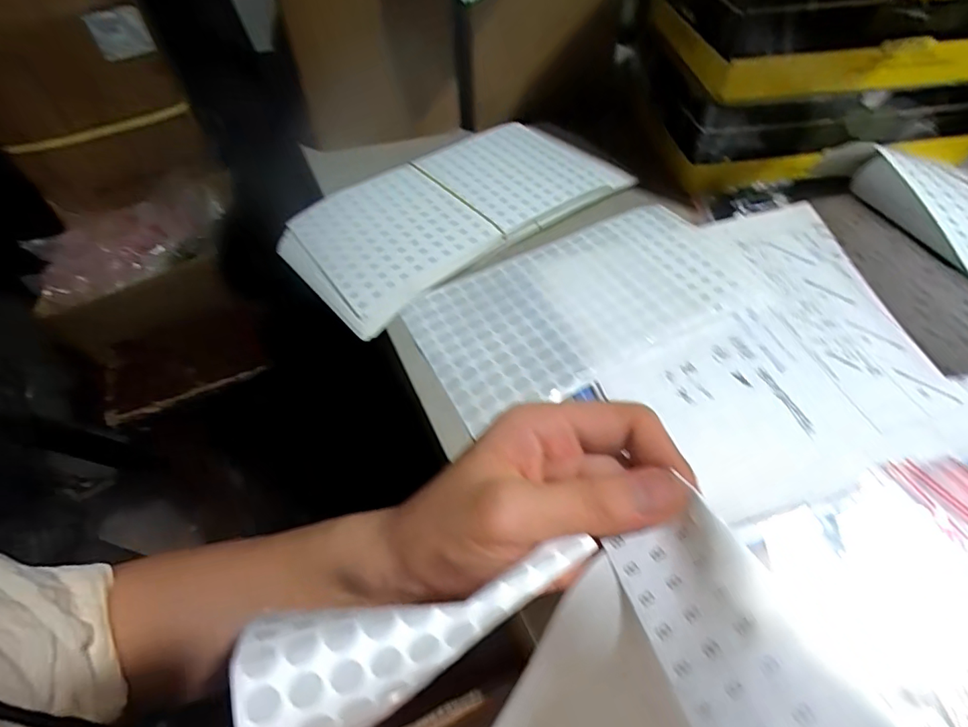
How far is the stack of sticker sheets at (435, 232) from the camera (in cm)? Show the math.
Opposite edges: (279, 252), (635, 181)
Physical size: about 29.3 cm
Size in pixels = sqrt((635 - 279)^2 + (252 - 181)^2) = 363 px
Focal length: about 510 px
Distance from the camera = focal length * physical size / size in pixels = 510 * 29.3 / 363 = 41.2 cm
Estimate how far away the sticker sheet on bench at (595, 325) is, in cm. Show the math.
Opposite edges: (436, 372), (710, 243)
Physical size: about 20.6 cm
Size in pixels = sqrt((710 - 436)^2 + (372 - 243)^2) = 303 px
Distance from the camera = focal length * physical size / size in pixels = 510 * 20.6 / 303 = 34.7 cm
